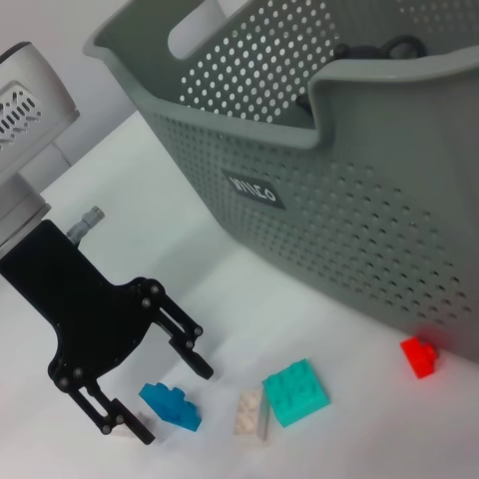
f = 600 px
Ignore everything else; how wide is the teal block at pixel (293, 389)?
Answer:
3.1 cm.
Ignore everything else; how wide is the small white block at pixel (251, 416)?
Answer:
1.9 cm.
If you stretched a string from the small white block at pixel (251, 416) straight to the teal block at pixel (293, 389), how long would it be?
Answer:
3.0 cm.
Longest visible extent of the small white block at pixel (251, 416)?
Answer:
3.2 cm.
